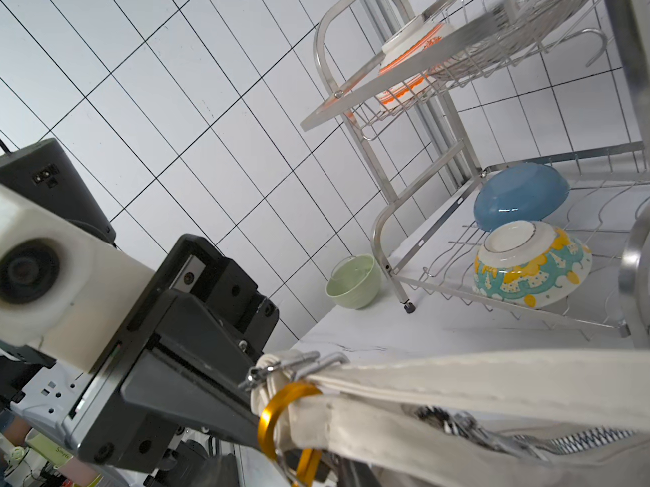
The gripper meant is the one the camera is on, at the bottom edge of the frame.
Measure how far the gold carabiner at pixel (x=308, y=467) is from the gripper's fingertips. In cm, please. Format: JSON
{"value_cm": 0.8}
